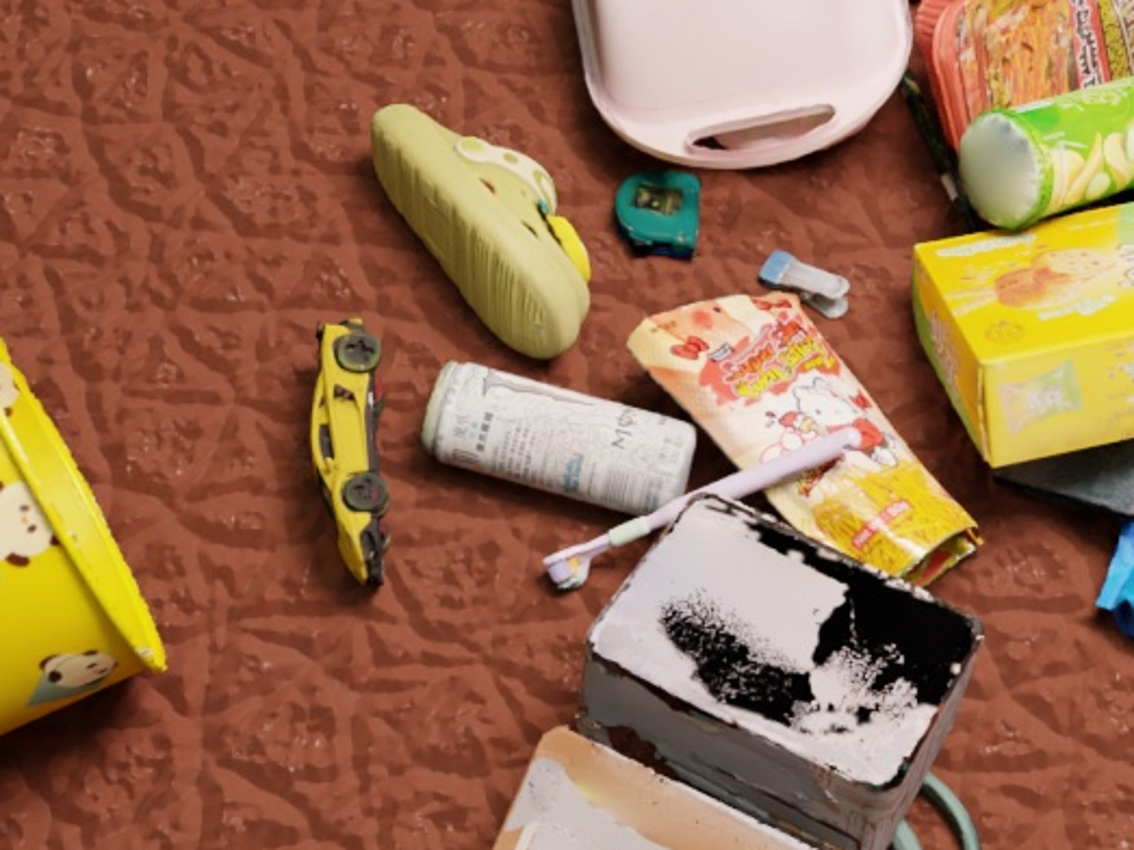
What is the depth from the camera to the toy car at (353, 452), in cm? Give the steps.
Edge pixels: (348, 320), (362, 583)
Actual span across the line of sight ≈ 14.5 cm
Apparent span = √((362 - 348)² + (583 - 320)²) = 263 px
Focal length ≈ 1990 px
Depth = focal length × actual span / apparent span = 1990 × 14.5 / 263 = 109.7 cm
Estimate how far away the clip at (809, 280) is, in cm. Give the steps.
Edge pixels: (761, 265), (848, 305)
Actual span across the line of sight ≈ 5.8 cm
Apparent span = √((848 - 761)² + (305 - 265)²) = 96 px
Depth = focal length × actual span / apparent span = 1990 × 5.8 / 96 = 120.2 cm
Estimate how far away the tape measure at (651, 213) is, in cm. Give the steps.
Edge pixels: (656, 168), (656, 255)
Actual span across the line of sight ≈ 5.3 cm
Apparent span = 255 - 168 = 87 px
Depth = focal length × actual span / apparent span = 1990 × 5.3 / 87 = 121.2 cm
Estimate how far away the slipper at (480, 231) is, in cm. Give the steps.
Edge pixels: (387, 105), (570, 347)
Actual span across the line of sight ≈ 17.9 cm
Apparent span = √((570 - 387)² + (347 - 105)²) = 303 px
Depth = focal length × actual span / apparent span = 1990 × 17.9 / 303 = 117.6 cm
